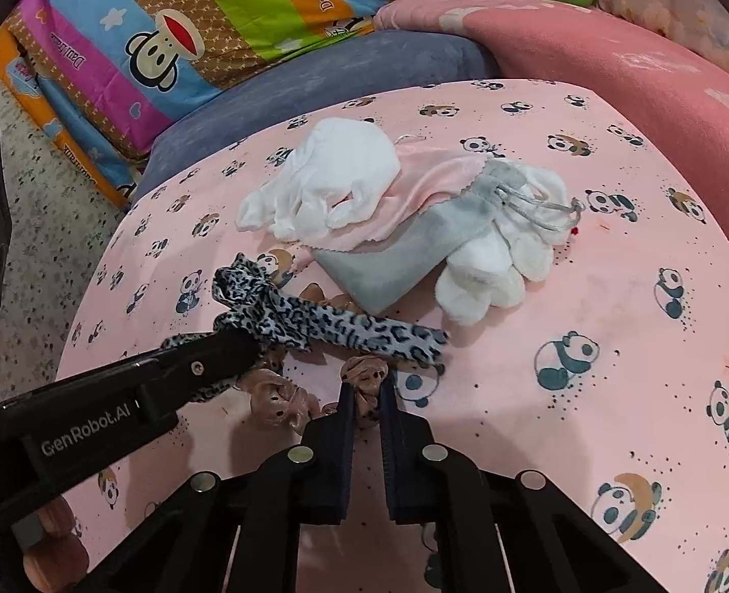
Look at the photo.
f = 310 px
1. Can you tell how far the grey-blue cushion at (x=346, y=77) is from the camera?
Approximately 43.3 centimetres
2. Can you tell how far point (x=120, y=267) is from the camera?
Approximately 28.7 centimetres
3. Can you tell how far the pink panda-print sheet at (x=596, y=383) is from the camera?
Approximately 10.0 centimetres
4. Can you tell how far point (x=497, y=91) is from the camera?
Approximately 24.6 centimetres
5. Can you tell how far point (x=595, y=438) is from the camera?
Approximately 8.9 centimetres
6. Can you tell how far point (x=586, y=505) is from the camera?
Approximately 7.6 centimetres
